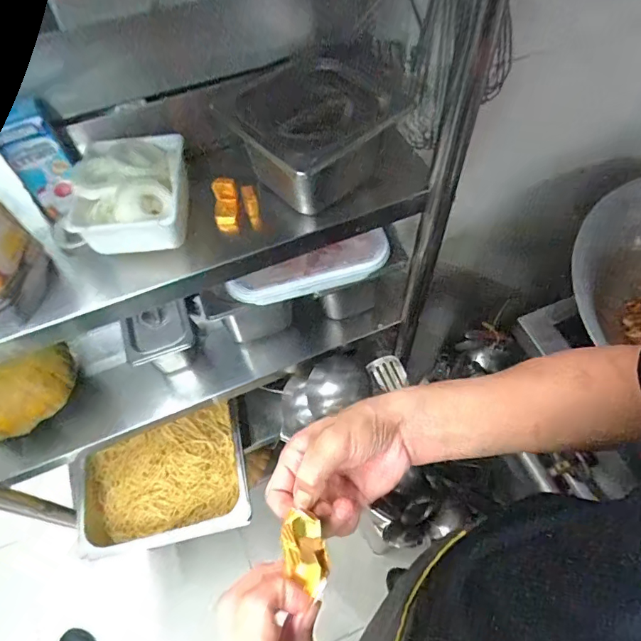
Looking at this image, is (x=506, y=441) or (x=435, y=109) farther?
(x=435, y=109)

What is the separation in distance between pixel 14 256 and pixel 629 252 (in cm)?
93.5

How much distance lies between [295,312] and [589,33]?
564 mm

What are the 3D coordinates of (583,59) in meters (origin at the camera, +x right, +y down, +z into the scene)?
(0.362, -0.360, 0.631)

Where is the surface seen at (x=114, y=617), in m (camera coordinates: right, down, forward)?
(-0.782, 1.126, 1.735)

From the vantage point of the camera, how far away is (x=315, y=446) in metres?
0.340

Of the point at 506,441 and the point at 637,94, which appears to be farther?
the point at 637,94

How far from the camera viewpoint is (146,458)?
3.131 feet

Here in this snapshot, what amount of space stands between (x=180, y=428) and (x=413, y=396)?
0.728 meters

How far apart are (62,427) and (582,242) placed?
98.1cm

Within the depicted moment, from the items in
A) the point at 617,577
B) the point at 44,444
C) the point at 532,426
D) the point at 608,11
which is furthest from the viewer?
the point at 44,444

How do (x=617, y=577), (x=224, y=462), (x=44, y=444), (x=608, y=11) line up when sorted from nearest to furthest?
(x=617, y=577) < (x=608, y=11) < (x=44, y=444) < (x=224, y=462)

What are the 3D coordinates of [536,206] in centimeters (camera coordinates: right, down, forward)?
(53.0, -28.0, 112.6)

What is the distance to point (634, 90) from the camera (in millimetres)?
800

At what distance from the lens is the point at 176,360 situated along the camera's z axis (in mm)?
821

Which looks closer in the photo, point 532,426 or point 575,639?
point 575,639

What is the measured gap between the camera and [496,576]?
362mm

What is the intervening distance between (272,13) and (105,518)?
97.6 centimetres

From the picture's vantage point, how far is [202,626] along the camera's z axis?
184.2cm

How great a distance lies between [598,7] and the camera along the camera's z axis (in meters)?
0.486

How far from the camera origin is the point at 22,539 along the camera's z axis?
1.570 metres

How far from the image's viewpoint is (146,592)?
5.931 feet

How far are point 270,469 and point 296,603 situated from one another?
1058 mm
